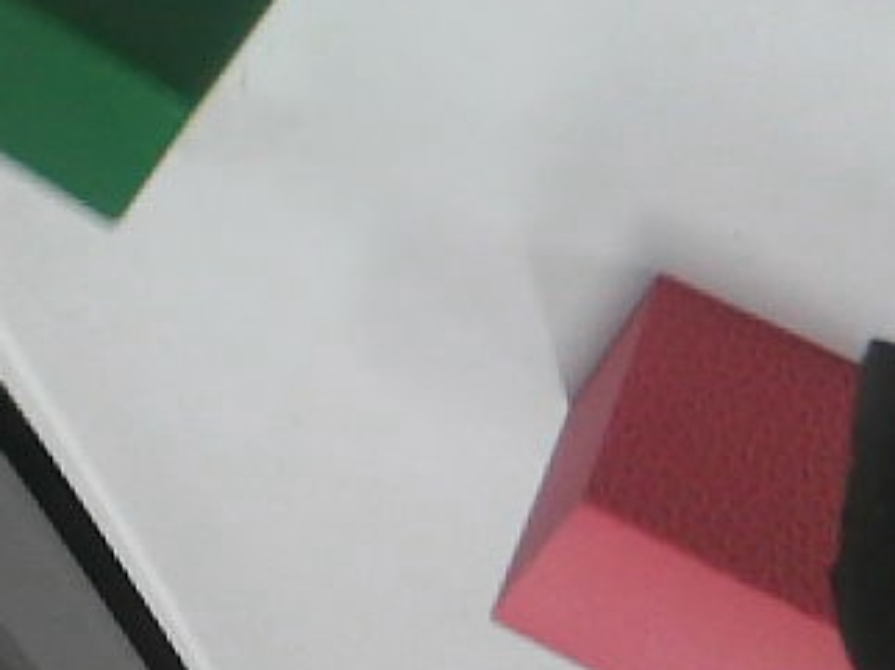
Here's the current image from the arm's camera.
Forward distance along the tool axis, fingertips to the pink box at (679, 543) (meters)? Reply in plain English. 0.103 meters.
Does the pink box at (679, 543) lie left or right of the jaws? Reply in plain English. Right for the pink box at (679, 543).
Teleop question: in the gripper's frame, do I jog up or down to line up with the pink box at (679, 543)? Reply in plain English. Move the gripper down.
